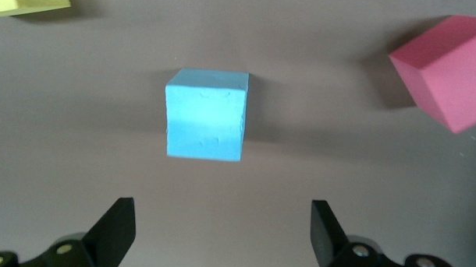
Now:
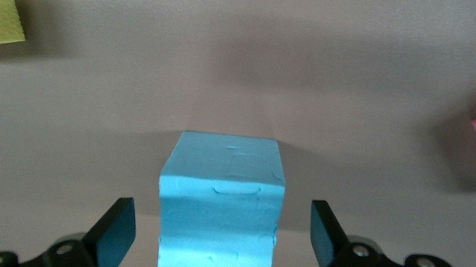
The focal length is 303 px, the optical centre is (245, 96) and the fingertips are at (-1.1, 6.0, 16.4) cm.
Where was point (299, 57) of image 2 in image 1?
[261, 12]
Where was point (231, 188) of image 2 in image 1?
[211, 93]
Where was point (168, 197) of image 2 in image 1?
[171, 100]
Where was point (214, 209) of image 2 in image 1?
[201, 108]
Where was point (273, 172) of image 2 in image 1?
[240, 85]
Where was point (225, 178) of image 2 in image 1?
[207, 86]
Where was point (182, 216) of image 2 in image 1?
[180, 113]
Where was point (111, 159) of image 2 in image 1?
[131, 91]
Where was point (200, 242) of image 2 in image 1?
[193, 132]
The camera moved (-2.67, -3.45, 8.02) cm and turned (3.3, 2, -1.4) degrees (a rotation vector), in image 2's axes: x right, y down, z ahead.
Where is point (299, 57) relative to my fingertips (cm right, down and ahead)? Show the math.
Match in image 1: (261, 12)
Lens distortion: small
Corrected for the turn = (261, 12) rotated by (-3.3, -2, 1.4) degrees = (252, 31)
Parallax in x = 252 − 299 = -47 px
Pixels from centre = 252 − 245 = 7 px
Depth = (focal length × move right − pixels from centre × move ahead) ÷ parallax = (303 × (-2.67) − 7 × 8.02) ÷ (-47) = (-809.01 − 56.14) ÷ (-47) = -865.15 ÷ (-47) = 18.4 cm
Right of the camera = (x − centre x) × depth ÷ focal length = (299 − 245) × 18.4 ÷ 303 = 3.3 cm
Down from the camera = (y − centre y) × depth ÷ focal length = (57 − 96) × 18.4 ÷ 303 = -2.4 cm
Offset = (right, down, depth) − fingertips = (3.3, -2.4, 18.4) − (-1.1, 6.0, 16.4) = (4.4, -8.4, 2.0) cm
Would the fingertips close on that exact spot? no
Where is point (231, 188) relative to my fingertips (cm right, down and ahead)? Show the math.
Match in image 1: (211, 93)
Lens distortion: small
Corrected for the turn = (211, 93) rotated by (-3.3, -2, 1.4) degrees = (200, 110)
Parallax in y = 110 − 188 = -78 px
Pixels from centre = 110 − 96 = 14 px
Depth = (focal length × move down − pixels from centre × move ahead) ÷ parallax = (303 × (-3.45) − 14 × 8.02) ÷ (-78) = (-1045.35 − 112.28) ÷ (-78) = -1157.63 ÷ (-78) = 14.8 cm
Right of the camera = (x − centre x) × depth ÷ focal length = (231 − 245) × 14.8 ÷ 303 = -0.7 cm
Down from the camera = (y − centre y) × depth ÷ focal length = (188 − 96) × 14.8 ÷ 303 = 4.5 cm
Offset = (right, down, depth) − fingertips = (-0.7, 4.5, 14.8) − (-1.1, 6.0, 16.4) = (0.4, -1.5, -1.6) cm
Would the fingertips close on that exact spot? maybe
